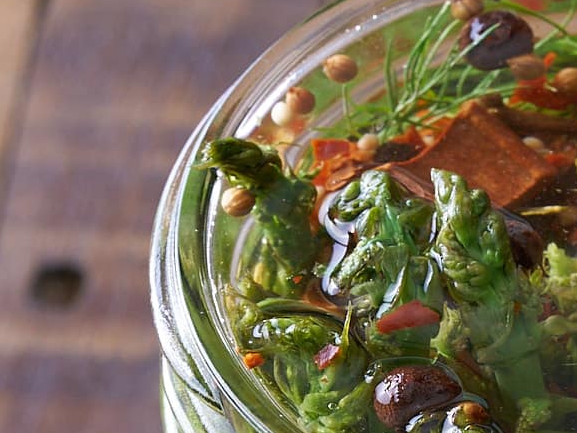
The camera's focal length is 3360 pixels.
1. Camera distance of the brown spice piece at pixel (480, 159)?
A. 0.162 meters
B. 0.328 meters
B. 0.328 meters
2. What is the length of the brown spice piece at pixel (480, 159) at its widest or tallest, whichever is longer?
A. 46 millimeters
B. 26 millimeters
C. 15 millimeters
C. 15 millimeters
